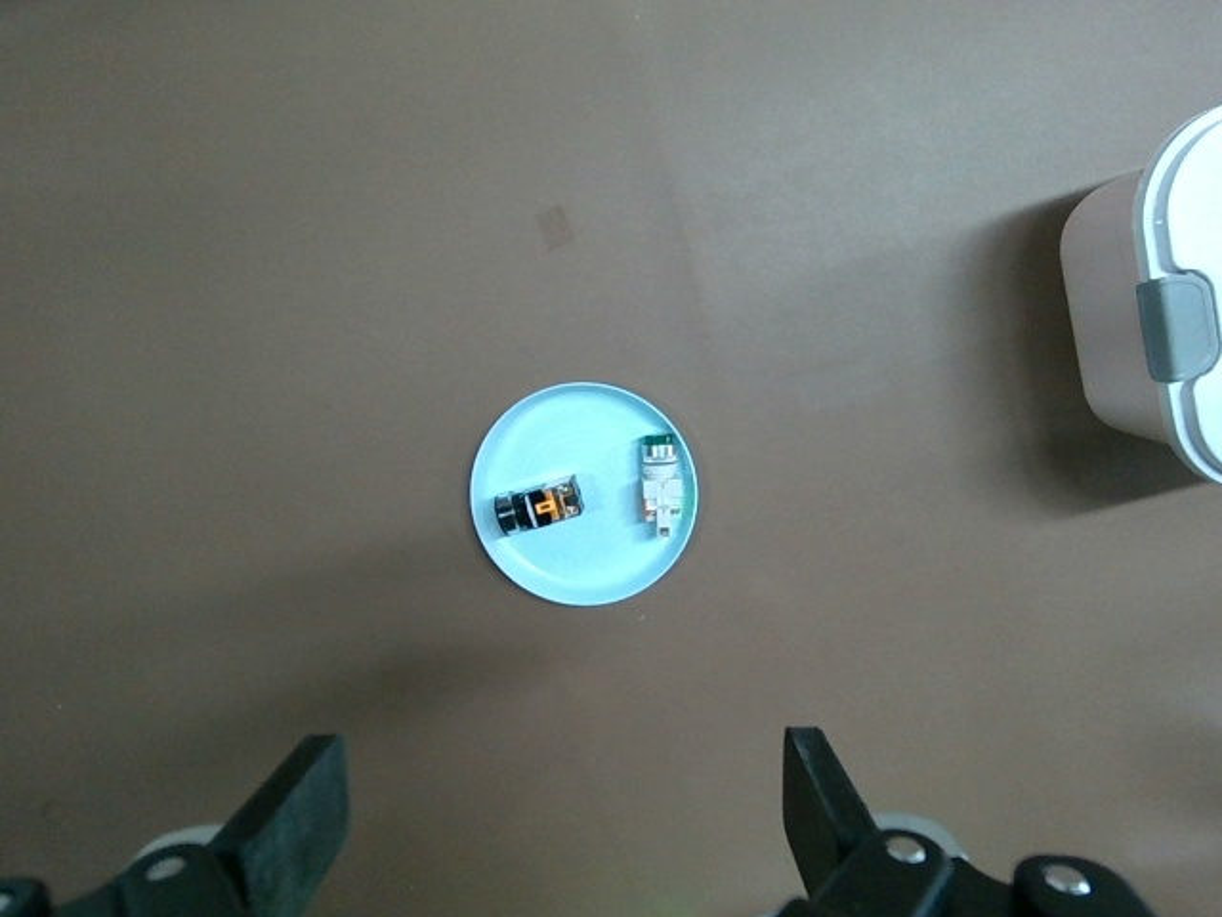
Farther one, the white lidded box or the light blue plate?

light blue plate

Before the grasp: does the light blue plate fit within a 10cm grip aperture? Write 1 for yes and 0 for no.

0

The orange switch is how far from the camera? (Unit: cm) Number only.

59.7

